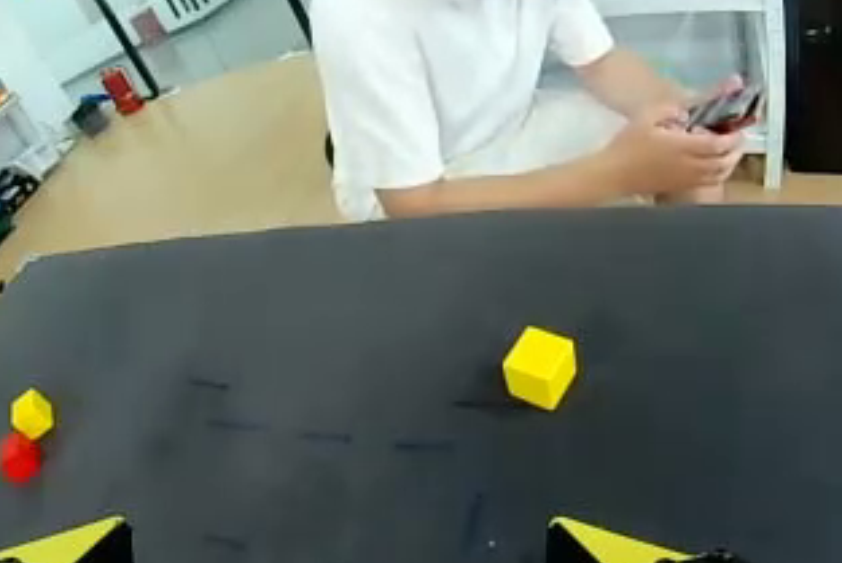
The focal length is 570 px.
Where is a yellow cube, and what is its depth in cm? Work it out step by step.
Location: (542, 359)
Edge pixels: (527, 399), (553, 334)
Apparent span = sqrt((553 - 527)^2 + (399 - 334)^2) = 70 px
Physical span: about 3.9 cm
Distance = focal length * physical span / apparent span = 570 * 3.9 / 70 = 31.8 cm
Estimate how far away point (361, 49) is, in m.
0.63
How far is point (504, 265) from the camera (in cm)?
40.0
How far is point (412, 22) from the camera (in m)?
0.65
